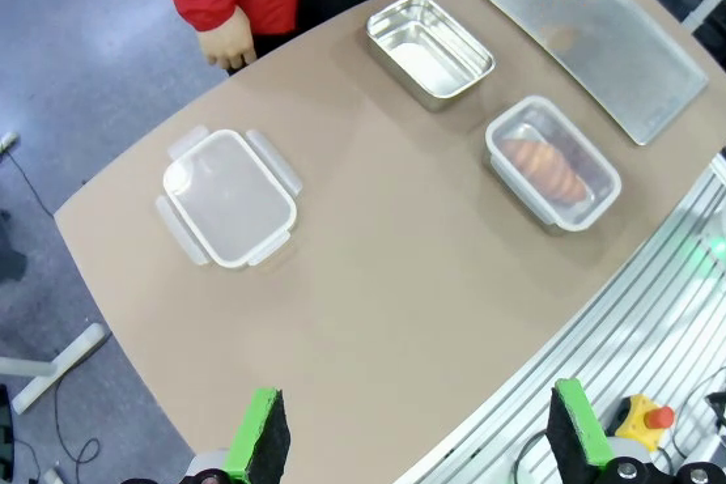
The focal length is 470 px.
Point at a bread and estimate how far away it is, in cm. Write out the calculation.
Location: (544, 166)
Opposite edges: (519, 140), (577, 202)
Span in pixels = √((577 − 519)² + (202 − 140)²) = 85 px
True span ≈ 12.6 cm
Depth = focal length × true span / span in pixels = 470 × 12.6 / 85 = 69.7 cm
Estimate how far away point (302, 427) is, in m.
0.548
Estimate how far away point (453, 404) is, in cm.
58.1
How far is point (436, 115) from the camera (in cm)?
68.0
